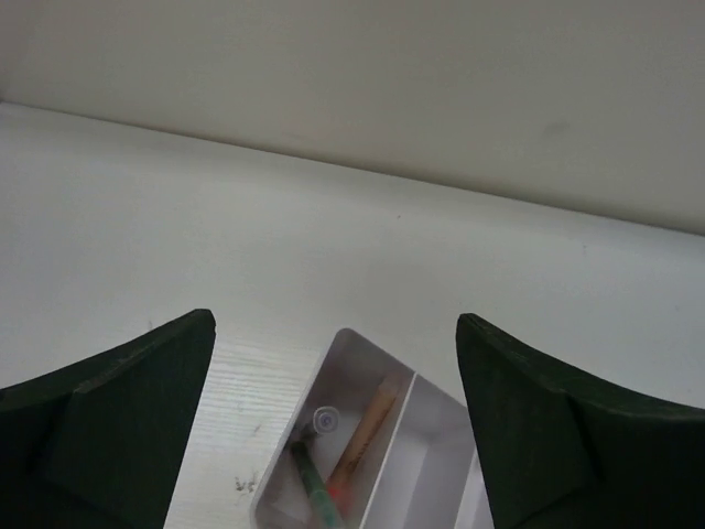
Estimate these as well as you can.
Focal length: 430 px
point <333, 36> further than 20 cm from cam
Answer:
yes
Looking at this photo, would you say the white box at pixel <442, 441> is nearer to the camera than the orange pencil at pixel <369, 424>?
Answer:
no
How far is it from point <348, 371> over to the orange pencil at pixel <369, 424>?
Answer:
3.1 cm
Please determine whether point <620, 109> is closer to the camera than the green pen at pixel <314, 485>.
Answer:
no
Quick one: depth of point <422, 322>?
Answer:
35.9 cm
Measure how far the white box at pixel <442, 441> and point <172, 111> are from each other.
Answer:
34.7 cm
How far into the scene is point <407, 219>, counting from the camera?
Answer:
40.0 cm
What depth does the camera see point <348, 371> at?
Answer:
23.6 cm
